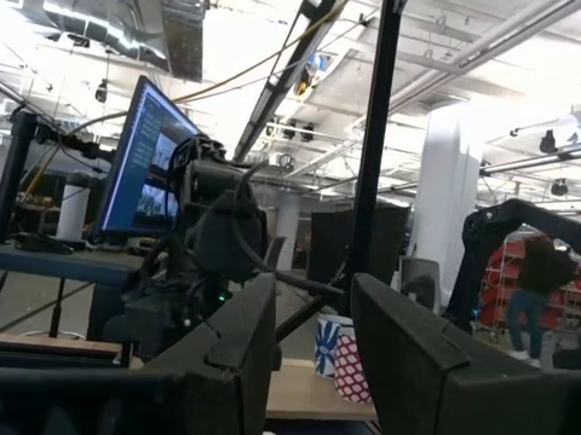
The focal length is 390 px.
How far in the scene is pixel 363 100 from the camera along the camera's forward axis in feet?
12.834

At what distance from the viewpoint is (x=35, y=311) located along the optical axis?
273.8 cm

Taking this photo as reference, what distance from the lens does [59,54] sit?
402.6 centimetres

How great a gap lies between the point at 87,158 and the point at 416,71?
287.4 centimetres

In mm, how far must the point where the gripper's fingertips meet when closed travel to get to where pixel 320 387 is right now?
608

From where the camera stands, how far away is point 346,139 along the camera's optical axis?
16.080 feet

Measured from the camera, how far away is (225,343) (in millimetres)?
66

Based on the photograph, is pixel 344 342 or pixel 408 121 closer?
pixel 344 342

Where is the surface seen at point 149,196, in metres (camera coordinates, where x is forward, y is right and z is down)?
(1.181, -0.430, -0.064)

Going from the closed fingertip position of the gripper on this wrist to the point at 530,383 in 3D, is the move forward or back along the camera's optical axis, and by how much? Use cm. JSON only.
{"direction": "back", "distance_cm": 6.9}

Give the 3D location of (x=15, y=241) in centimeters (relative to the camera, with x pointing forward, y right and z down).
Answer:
(105.5, -76.4, 6.5)

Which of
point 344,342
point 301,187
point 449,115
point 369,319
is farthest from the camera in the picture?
point 301,187

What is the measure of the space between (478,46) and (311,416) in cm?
298.5

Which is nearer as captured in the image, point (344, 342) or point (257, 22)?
point (344, 342)

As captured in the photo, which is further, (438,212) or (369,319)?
(438,212)

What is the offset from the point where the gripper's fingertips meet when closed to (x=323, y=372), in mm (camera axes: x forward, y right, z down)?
(565, 50, 248)

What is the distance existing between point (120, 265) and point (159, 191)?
0.308m

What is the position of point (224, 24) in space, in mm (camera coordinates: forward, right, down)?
(3149, -535, -1557)

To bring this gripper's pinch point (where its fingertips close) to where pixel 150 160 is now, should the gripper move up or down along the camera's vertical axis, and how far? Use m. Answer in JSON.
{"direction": "up", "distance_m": 0.191}

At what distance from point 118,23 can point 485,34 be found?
284.5cm

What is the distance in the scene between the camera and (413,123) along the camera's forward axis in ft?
14.166

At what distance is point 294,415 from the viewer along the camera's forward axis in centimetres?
57.4

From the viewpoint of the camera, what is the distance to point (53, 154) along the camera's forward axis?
132.1 centimetres

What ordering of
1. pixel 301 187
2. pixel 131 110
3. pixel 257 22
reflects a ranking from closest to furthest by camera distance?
pixel 131 110 < pixel 257 22 < pixel 301 187

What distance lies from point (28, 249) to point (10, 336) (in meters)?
0.325

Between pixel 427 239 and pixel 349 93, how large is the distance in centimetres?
158.4

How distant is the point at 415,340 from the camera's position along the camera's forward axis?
0.224 ft
